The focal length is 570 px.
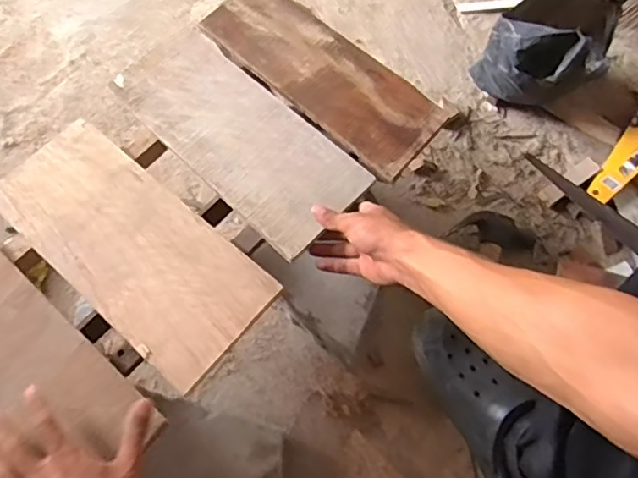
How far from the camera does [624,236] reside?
0.845m

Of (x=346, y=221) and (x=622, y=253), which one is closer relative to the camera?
(x=346, y=221)

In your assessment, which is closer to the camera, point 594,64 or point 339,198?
point 339,198

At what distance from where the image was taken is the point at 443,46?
1.007m

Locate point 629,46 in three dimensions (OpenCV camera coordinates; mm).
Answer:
(567, -354, 1008)

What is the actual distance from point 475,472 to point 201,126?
1.830ft

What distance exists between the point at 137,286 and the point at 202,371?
121mm

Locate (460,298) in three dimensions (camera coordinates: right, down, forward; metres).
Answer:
(0.116, 0.046, 0.472)

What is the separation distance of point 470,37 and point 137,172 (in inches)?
26.57

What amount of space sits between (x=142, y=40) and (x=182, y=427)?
2.240ft

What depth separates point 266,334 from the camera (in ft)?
2.683

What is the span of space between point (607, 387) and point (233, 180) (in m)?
0.449

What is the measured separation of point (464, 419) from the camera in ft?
2.351

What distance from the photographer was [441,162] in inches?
36.15

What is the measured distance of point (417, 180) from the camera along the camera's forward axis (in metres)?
0.904

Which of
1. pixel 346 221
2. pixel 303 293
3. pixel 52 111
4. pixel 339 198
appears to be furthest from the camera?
pixel 52 111

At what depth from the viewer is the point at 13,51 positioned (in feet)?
3.261

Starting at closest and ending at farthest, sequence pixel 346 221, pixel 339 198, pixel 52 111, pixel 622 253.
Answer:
pixel 346 221, pixel 339 198, pixel 622 253, pixel 52 111

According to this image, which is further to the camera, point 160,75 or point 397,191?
point 397,191

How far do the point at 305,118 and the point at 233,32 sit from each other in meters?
0.171

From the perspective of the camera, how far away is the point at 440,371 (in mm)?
724

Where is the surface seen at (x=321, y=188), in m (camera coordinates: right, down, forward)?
(0.002, -0.063, 0.677)

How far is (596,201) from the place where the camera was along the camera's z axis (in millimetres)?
866
